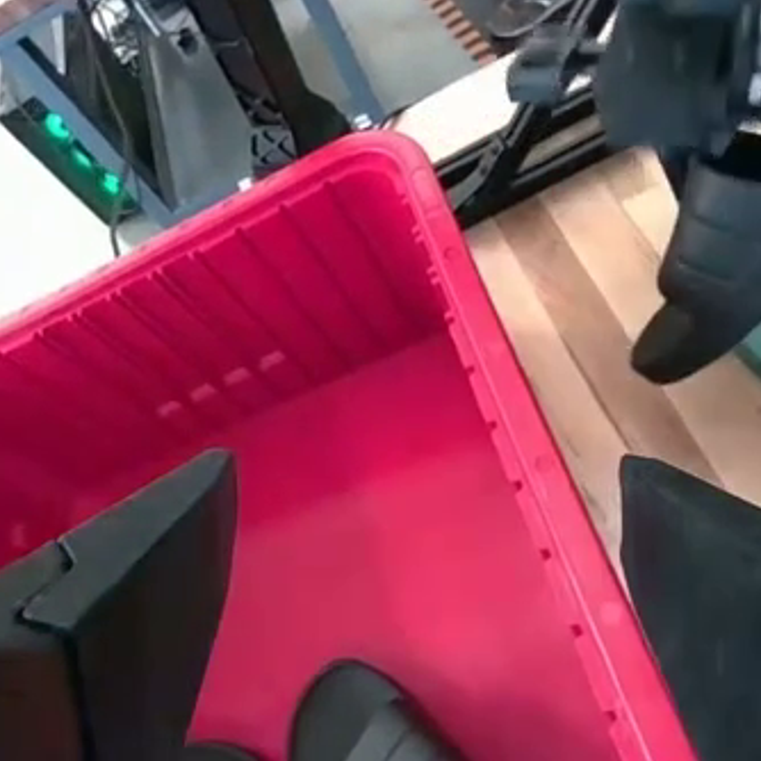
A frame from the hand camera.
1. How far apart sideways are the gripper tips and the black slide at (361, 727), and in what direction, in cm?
Left 1.9 cm
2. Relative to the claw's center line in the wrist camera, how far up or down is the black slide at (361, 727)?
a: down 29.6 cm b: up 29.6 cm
a: down 29.6 cm
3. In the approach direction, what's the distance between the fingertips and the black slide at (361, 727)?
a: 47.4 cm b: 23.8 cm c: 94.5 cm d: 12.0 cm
b: 23.8 cm
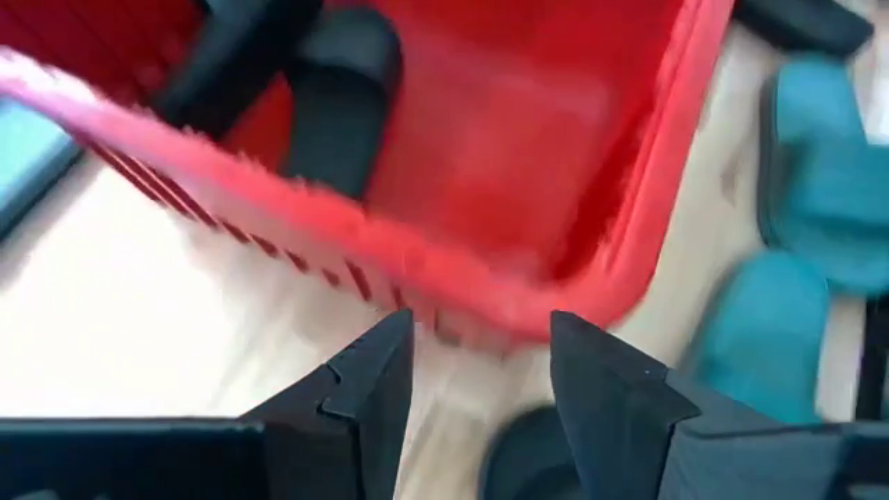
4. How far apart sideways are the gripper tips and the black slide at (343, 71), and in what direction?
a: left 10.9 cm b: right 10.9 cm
a: left 10.9 cm
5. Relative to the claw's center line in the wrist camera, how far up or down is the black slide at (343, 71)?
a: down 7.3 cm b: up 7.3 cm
b: up 7.3 cm
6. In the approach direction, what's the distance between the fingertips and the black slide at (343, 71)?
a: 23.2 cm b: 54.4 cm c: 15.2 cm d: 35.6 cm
d: 35.6 cm
